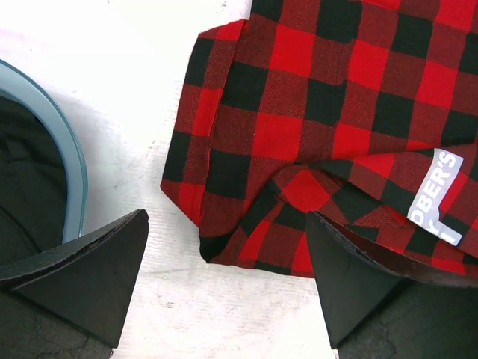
### Forward distance along the approach axis, fingertips to the grey label near [432, 193]?
(a) 12.7 cm (b) 8.4 cm
(b)

### How far across, left or right, is the grey label near [432, 193] from the jaws?
(a) 18.4 cm right (b) 18.4 cm left
(a)

### How far should you strafe to line up with the shirt near [298, 111]?
(a) 5.7 cm left (b) 5.7 cm right
(b)

### How deep is the shirt near [298, 111] relative to the fingertips, in the gripper's pointing direction?
(a) 2.5 cm (b) 13.4 cm (c) 4.4 cm (d) 7.6 cm
(b)

